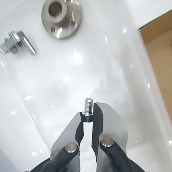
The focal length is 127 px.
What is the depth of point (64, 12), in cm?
15.8
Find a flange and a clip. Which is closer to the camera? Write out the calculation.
Flange: at (62, 18), depth ≈ 16.0 cm
Clip: at (16, 44), depth ≈ 18.5 cm
Depths: 16.0 < 18.5
Closer to the camera: flange
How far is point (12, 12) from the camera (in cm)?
18.7
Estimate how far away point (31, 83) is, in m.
0.212
